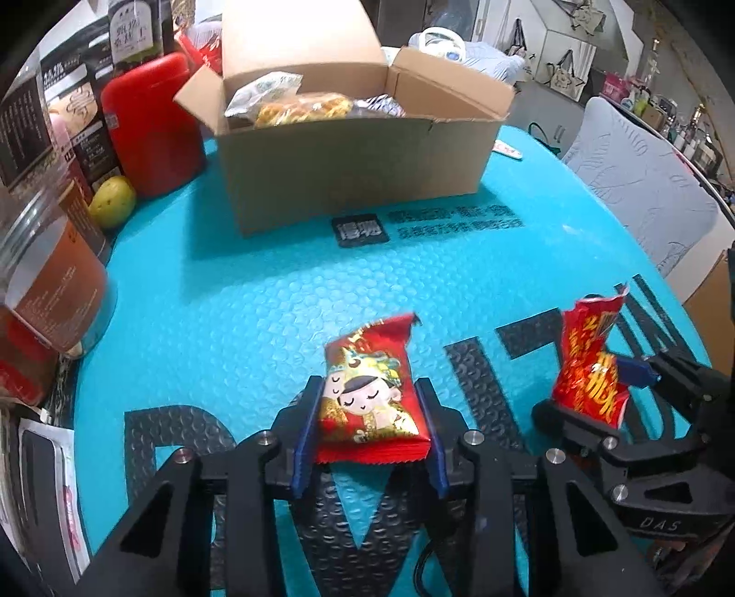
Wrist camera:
**Estimate depth: the spot at <275, 151>. [m]**
The spot at <275, 151> sits about 0.146 metres away.

**The spot at <495, 266> or the spot at <534, 339>, farther from camera?**
Looks like the spot at <495, 266>.

**How far do you reckon the spot at <275, 151> is from the spot at <418, 298>, in m?**
It comes to 0.128 metres.

